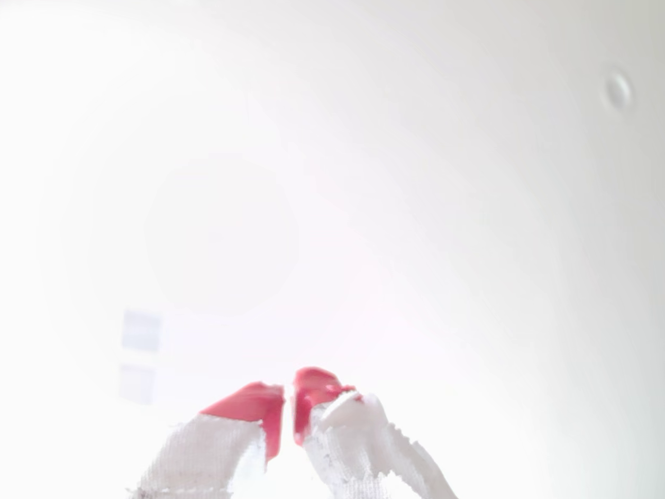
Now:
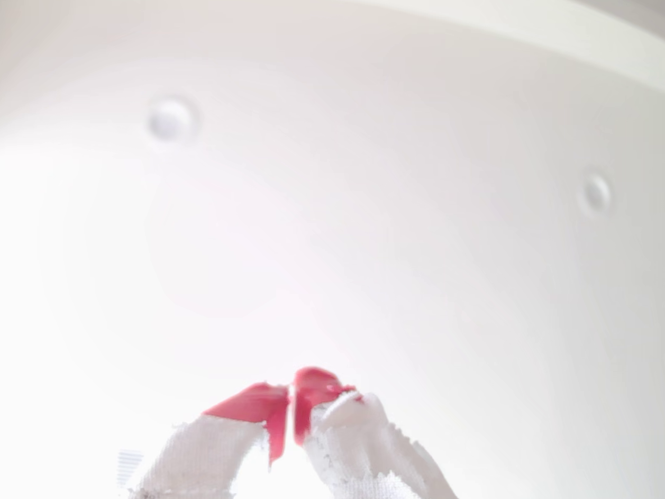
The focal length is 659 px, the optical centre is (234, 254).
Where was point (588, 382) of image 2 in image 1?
[598, 278]
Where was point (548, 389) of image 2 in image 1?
[558, 279]
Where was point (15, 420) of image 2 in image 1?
[20, 271]
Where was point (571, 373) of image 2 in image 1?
[583, 266]
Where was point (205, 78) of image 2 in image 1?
out of view
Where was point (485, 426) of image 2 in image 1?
[494, 307]
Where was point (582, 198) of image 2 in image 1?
[604, 93]
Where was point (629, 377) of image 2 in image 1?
[639, 281]
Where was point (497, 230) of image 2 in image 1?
[518, 111]
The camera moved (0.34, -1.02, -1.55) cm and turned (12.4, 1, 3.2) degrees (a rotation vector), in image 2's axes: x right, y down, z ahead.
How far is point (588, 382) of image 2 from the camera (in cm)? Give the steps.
Same point in image 1: (598, 278)
Lens distortion: too large to triangulate
Estimated depth: about 115.2 cm
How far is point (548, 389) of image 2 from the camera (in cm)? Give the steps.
Same point in image 1: (558, 279)
Lens distortion: too large to triangulate
Estimated depth: about 114.7 cm
